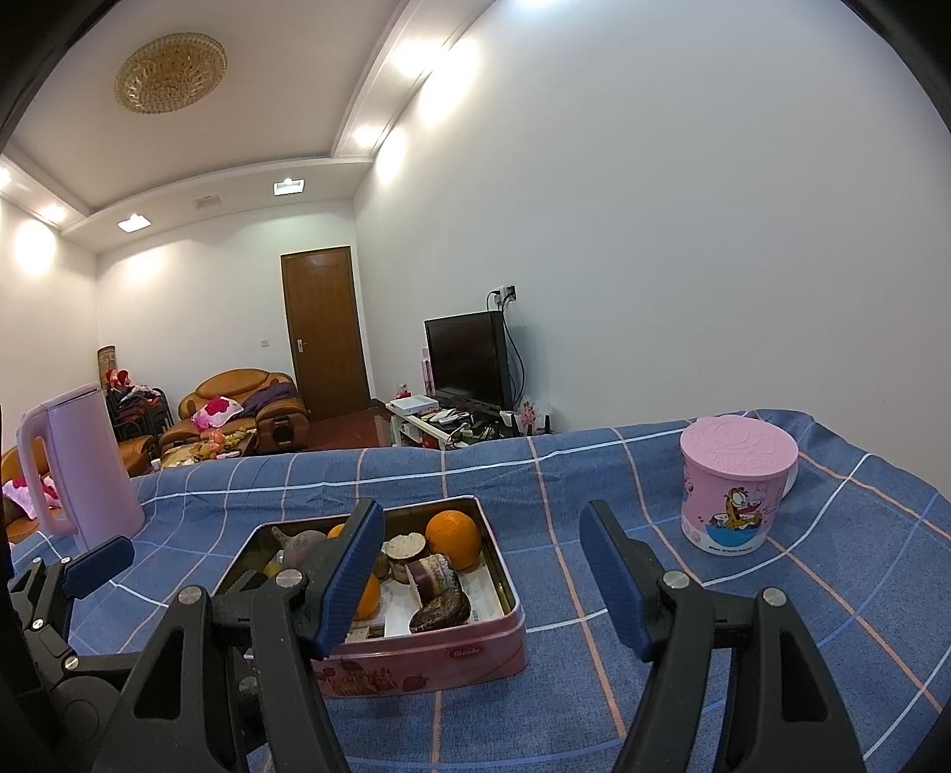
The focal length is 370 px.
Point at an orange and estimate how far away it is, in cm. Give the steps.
Location: (450, 530)
Endpoints: (429, 520), (479, 555)
Apparent span = √((479 − 429)² + (555 − 520)²) = 61 px
Actual span ≈ 4.7 cm
Distance from the camera = focal length × actual span ÷ apparent span = 370 × 4.7 ÷ 61 = 28.5 cm
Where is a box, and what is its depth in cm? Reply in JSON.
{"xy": [381, 659], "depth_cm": 14.8}
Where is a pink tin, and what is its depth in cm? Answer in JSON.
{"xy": [737, 460], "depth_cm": 21.2}
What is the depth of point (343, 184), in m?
3.512
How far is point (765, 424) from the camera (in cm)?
24.6
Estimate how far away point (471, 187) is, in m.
1.759
